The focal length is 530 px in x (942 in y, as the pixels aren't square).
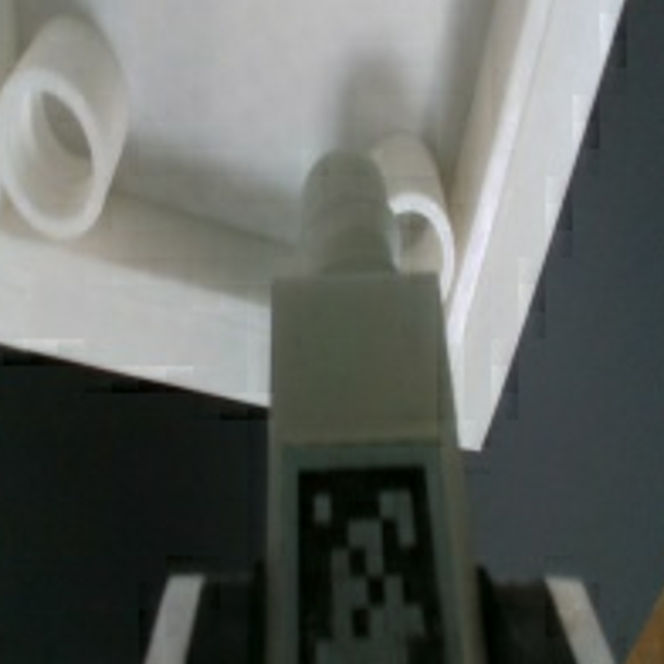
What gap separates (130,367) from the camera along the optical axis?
0.630 feet

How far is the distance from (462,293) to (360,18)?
6.3cm

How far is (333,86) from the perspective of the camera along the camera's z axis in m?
0.185

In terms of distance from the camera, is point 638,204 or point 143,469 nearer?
point 638,204

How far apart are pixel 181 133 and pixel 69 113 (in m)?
0.037

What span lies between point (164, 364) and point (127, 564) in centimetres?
10.6

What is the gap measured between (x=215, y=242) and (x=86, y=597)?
0.495 ft

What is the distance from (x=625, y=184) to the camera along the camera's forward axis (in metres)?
0.208

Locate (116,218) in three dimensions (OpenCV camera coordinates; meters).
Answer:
(-0.075, -0.022, 0.188)

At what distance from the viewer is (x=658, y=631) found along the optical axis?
1.416 m

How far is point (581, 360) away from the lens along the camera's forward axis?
0.238 meters

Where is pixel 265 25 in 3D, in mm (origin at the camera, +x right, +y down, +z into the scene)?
(-22, -57, 177)

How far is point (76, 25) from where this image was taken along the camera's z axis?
6.74 inches

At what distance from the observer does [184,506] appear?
258mm

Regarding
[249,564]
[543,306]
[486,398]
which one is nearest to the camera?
[486,398]

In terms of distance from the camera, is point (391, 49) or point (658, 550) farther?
point (658, 550)

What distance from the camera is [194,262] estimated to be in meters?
0.187

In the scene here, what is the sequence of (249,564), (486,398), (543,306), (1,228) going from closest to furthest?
(1,228) → (486,398) → (543,306) → (249,564)

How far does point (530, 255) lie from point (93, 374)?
177 millimetres

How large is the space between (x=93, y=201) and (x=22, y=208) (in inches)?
0.85

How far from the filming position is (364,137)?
191 mm

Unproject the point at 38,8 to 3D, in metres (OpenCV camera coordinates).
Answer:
(-0.093, -0.058, 0.172)

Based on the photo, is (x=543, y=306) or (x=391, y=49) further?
(x=543, y=306)
